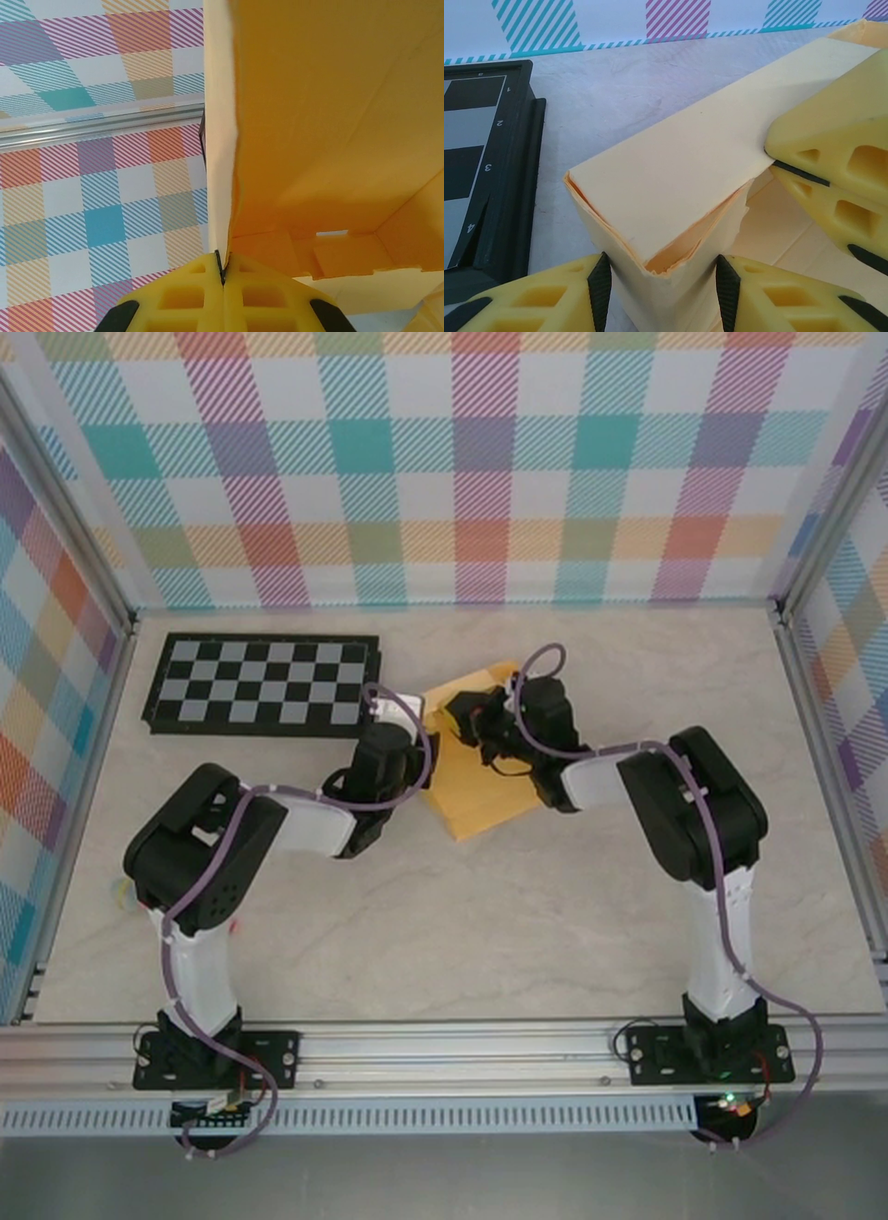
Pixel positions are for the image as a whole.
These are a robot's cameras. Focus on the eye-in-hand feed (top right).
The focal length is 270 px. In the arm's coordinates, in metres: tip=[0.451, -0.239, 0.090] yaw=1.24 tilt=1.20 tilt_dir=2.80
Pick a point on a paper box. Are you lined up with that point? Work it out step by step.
Paper box: at (680, 173)
Spot straight below the gripper: (664, 269)
Offset right in the image ≈ 0.004 m
Offset up in the image ≈ 0.016 m
Image right, in the arm's axes = (cos(yaw), sin(yaw)) = (cos(1.24), sin(1.24)) = (0.325, 0.946)
Image up, in the arm's axes = (-sin(yaw), cos(yaw)) = (-0.946, 0.325)
Move = offset right × image right + offset up × image up = 0.004 × (0.325, 0.946) + 0.016 × (-0.946, 0.325) = (-0.014, 0.009) m
New position = tip + move = (0.451, -0.239) + (-0.014, 0.009) = (0.437, -0.230) m
Distance to move = √((-0.014)² + 0.009²) = 0.017 m
Lined up (within 0.02 m)? 0.017 < 0.02, so yes
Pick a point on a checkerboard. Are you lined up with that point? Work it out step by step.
Checkerboard: at (479, 166)
Spot straight below the gripper: (664, 269)
Offset right in the image ≈ -0.106 m
Offset up in the image ≈ 0.071 m
Image right, in the arm's axes = (cos(yaw), sin(yaw)) = (cos(1.24), sin(1.24)) = (0.325, 0.946)
Image up, in the arm's axes = (-sin(yaw), cos(yaw)) = (-0.946, 0.325)
Move = offset right × image right + offset up × image up = -0.106 × (0.325, 0.946) + 0.071 × (-0.946, 0.325) = (-0.102, -0.077) m
New position = tip + move = (0.451, -0.239) + (-0.102, -0.077) = (0.349, -0.316) m
Distance to move = √((-0.102)² + (-0.077)²) = 0.128 m
Lined up (within 0.02 m)? 0.128 ≥ 0.02, so no
